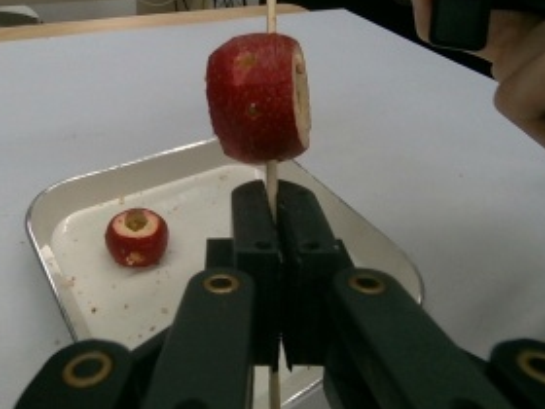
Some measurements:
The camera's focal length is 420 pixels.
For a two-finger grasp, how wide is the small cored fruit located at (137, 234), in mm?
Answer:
roughly 27mm
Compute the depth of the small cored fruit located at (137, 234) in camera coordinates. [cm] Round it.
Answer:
roughly 19cm
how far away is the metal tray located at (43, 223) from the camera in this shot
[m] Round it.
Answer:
roughly 0.21m
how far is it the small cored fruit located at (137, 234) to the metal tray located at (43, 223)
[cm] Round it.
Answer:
roughly 5cm
